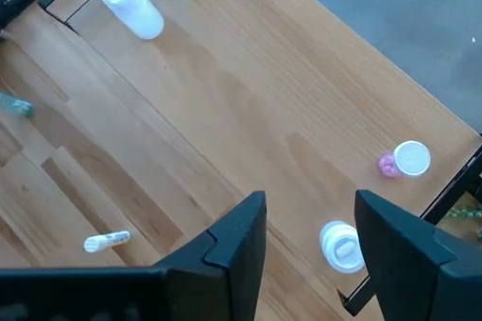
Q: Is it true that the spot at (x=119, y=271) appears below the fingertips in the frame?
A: Yes.
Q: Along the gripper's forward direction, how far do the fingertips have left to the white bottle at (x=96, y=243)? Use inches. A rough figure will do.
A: Looks like 8 inches.
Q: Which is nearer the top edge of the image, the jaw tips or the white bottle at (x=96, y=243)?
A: The jaw tips are nearer the top of the image than the white bottle at (x=96, y=243).
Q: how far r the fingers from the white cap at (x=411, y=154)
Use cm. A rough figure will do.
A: Close to 15 centimetres.
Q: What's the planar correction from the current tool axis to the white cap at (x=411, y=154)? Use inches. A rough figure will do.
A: Shift 3 inches right and 1 inch down.
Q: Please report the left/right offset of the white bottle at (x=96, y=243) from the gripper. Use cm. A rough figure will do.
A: That's 24 centimetres left.
